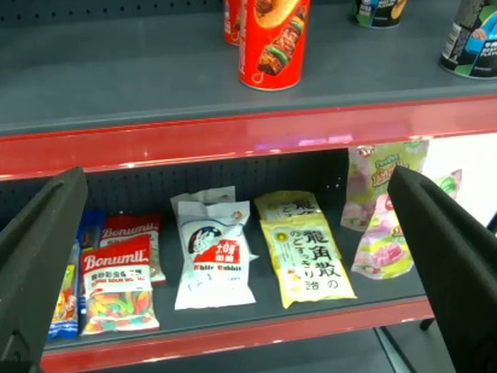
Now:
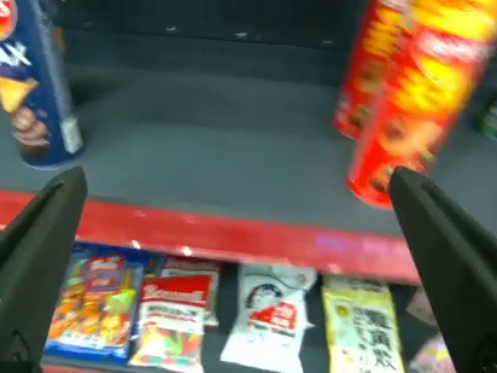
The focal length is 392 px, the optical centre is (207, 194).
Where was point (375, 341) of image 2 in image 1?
[316, 255]
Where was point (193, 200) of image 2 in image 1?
[90, 117]
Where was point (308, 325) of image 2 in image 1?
[252, 256]
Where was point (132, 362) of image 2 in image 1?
[85, 333]
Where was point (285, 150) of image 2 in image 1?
[177, 63]
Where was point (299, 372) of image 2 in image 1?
[251, 300]
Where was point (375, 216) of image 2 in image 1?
[274, 99]
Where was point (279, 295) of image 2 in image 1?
[218, 234]
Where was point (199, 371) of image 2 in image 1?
[155, 324]
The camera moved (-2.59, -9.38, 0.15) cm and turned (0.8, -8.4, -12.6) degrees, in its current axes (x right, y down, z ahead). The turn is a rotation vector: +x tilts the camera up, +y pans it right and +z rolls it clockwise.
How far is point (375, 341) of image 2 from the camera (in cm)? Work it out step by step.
Match in image 1: (316, 255)
Lens distortion: small
With the camera's turn undone = (316, 255) rotated by (-0.8, 8.4, 12.6) degrees = (363, 294)
Disparity in y = 294 − 341 = -47 px
Pixels from centre = 294 − 194 = 100 px
Depth = (focal length × move down − pixels from centre × move ahead) / disparity = (392 × (-9.38) − 100 × 0.15) / (-47) = (-3676.96 − 15) / (-47) = -3691.96 / (-47) = 78.6 cm
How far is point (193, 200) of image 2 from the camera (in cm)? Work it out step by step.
Match in image 1: (90, 117)
Lens distortion: small
With the camera's turn undone = (90, 117) rotated by (-0.8, 8.4, 12.6) degrees = (168, 108)
Disparity in y = 108 − 200 = -92 px
Pixels from centre = 108 − 194 = -86 px
Depth = (focal length × move down − pixels from centre × move ahead) / disparity = (392 × (-9.38) − (-86) × 0.15) / (-92) = (-3676.96 − (-12.9)) / (-92) = -3664.06 / (-92) = 39.8 cm
